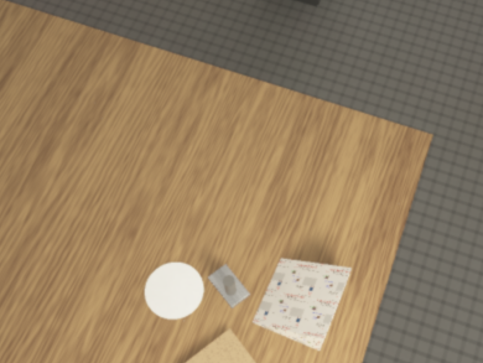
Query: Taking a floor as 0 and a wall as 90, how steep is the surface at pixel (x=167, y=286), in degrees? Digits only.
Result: 0
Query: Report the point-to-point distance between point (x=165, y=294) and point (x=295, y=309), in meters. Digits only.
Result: 0.209
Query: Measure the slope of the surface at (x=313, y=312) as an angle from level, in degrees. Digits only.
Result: 36
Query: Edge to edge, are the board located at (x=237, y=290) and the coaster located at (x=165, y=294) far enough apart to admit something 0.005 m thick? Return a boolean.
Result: True
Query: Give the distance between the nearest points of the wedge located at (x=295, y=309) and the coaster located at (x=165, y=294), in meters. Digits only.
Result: 0.088
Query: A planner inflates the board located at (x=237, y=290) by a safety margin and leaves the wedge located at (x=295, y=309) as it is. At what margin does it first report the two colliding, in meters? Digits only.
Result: 0.021
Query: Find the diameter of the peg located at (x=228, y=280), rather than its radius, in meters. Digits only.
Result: 0.018
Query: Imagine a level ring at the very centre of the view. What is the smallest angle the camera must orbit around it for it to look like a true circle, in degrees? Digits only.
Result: 27
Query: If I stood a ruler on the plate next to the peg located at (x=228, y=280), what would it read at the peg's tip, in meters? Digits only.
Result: 0.047
